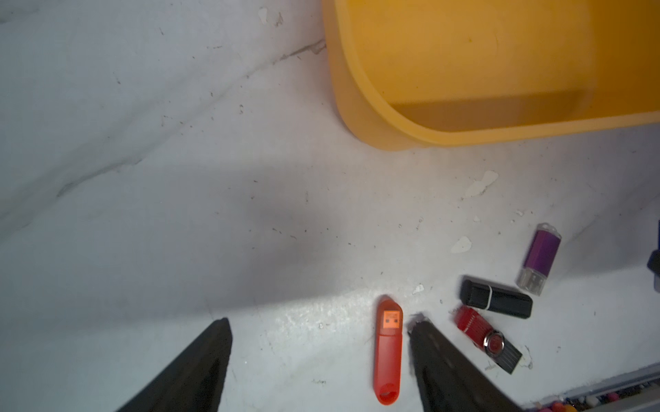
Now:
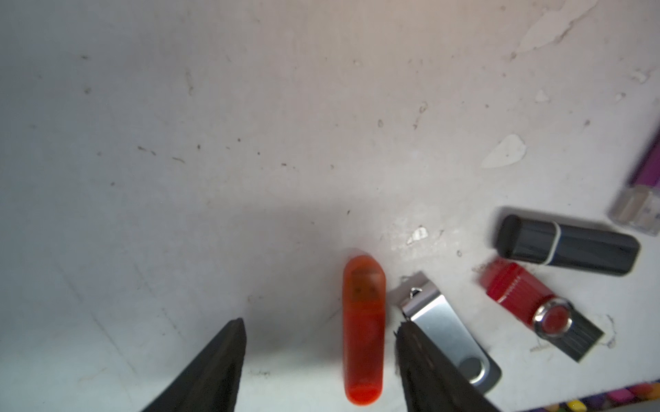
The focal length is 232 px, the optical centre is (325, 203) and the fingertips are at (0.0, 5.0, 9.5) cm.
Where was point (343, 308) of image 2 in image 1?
[376, 334]
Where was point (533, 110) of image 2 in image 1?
[473, 225]
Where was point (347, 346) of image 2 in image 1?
[377, 359]
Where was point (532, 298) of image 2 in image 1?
[482, 330]
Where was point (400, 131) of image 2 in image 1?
[409, 230]
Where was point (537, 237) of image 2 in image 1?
[481, 293]
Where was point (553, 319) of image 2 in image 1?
[494, 343]
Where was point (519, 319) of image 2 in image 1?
[476, 344]
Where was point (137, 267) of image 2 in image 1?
[254, 300]
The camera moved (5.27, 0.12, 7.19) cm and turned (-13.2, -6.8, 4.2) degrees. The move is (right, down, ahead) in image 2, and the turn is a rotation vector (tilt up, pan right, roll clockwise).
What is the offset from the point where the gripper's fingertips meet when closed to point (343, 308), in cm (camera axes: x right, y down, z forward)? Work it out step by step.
Match in image 1: (376, 334)
Lens distortion: small
Corrected for the turn = (376, 334) rotated by (13.2, 6.8, -4.2) degrees = (407, 269)
Parallax in x = 407 - 343 = 64 px
Pixels from centre = 407 - 325 = 82 px
Depth = (focal length * move right - pixels from centre * move ahead) / parallax = (232 * 5.27 - 82 * 7.19) / 64 = (1222.64 - 589.58) / 64 = 633.06 / 64 = 9.9 cm
Right of the camera ≈ 0.7 cm
Down from the camera ≈ 4.2 cm
From the fingertips = (right, down, depth) - fingertips = (0.7, 4.2, 9.9) - (0.0, 5.0, 9.5) = (0.7, -0.8, 0.4) cm
Would the fingertips close on that exact spot? maybe
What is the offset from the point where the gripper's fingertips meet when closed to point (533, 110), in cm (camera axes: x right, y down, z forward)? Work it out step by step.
Match in image 1: (473, 225)
Lens distortion: small, but non-square pixels can throw off triangulation
Estimated depth ≈ 9.0 cm
Right of the camera ≈ 8.1 cm
Down from the camera ≈ -3.4 cm
From the fingertips = (right, down, depth) - fingertips = (8.1, -3.4, 9.0) - (0.0, 5.0, 9.5) = (8.1, -8.4, -0.5) cm
Would the fingertips close on that exact spot? no
